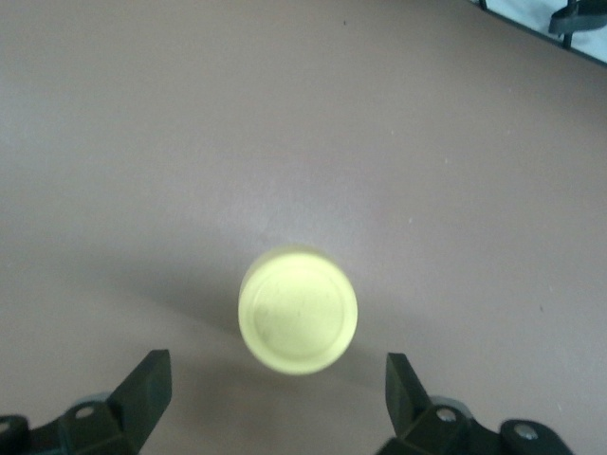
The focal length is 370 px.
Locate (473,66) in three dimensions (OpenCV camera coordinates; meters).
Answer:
(0.129, -0.125, 0.279)

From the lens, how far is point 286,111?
0.27 metres

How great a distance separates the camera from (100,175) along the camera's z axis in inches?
9.90

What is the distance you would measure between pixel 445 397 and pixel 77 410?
0.734 ft

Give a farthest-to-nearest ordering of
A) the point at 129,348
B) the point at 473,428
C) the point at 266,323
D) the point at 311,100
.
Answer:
the point at 311,100
the point at 129,348
the point at 266,323
the point at 473,428

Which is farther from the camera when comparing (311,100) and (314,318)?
(311,100)

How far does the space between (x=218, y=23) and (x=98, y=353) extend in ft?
0.81

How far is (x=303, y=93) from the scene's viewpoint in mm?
268

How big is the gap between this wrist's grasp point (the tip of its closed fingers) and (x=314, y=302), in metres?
0.03

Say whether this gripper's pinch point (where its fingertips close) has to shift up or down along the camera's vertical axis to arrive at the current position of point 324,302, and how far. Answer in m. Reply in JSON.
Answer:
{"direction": "up", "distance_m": 0.026}

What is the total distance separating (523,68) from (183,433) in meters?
0.36

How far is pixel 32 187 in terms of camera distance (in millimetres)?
248

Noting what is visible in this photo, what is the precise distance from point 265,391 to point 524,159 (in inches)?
9.88

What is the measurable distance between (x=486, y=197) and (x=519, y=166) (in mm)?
37

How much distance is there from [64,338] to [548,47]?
413 mm

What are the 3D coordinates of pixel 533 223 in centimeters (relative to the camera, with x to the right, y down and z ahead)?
(16.8, -0.4, 26.9)

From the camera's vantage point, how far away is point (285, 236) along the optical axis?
25.6 centimetres

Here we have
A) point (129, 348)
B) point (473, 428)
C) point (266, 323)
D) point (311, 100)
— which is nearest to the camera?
point (473, 428)

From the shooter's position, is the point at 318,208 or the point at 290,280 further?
the point at 318,208

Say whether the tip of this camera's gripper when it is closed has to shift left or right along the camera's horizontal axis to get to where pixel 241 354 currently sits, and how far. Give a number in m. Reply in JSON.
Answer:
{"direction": "left", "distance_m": 0.032}

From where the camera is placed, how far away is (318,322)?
0.17 metres

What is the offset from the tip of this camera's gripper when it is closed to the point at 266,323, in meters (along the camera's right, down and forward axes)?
(-0.007, -0.016, 0.004)

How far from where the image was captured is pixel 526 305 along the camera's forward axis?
0.26 m

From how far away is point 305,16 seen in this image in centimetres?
27.4

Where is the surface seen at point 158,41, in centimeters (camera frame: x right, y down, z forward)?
(-10.7, -13.7, 26.5)

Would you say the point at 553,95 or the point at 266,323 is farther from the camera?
the point at 553,95

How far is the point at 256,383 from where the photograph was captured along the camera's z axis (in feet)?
0.80
